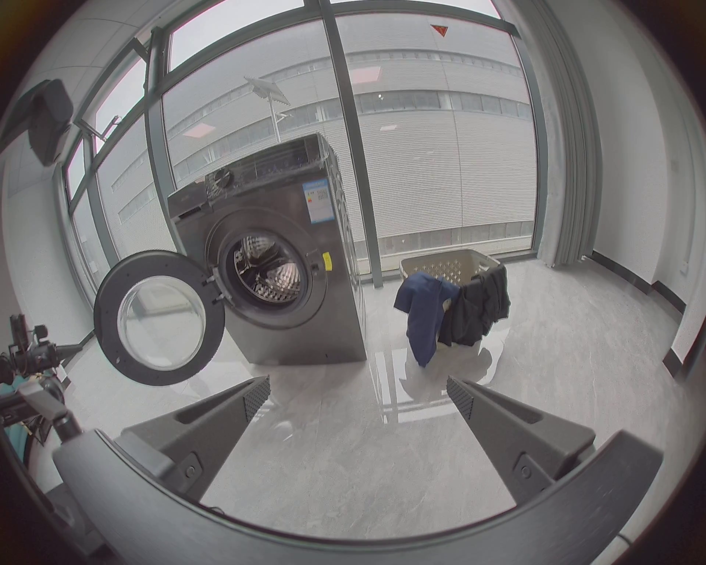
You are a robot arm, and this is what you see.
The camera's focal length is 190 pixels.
Can you tell how far the point at <319, 397> is from the camera?
(A) 0.33 metres
(B) 0.67 metres
(C) 0.08 metres
(D) 0.16 metres
Answer: B
Distance of the point at <257, 145> from the lens?
(A) 1.64 metres
(B) 1.01 metres
Answer: B
Farther one, the point at <397, 179> or the point at <186, 304>?
(A) the point at <186, 304>
(B) the point at <397, 179>
Answer: B
How far into the scene is the point at <474, 251>, counting from the camera?
(A) 0.08 metres
(B) 0.17 metres
(C) 0.37 metres
(D) 0.77 metres
Answer: D
how far between the point at <250, 200> and the point at <186, 304>
(A) 0.75 metres
(B) 0.38 metres
Answer: B
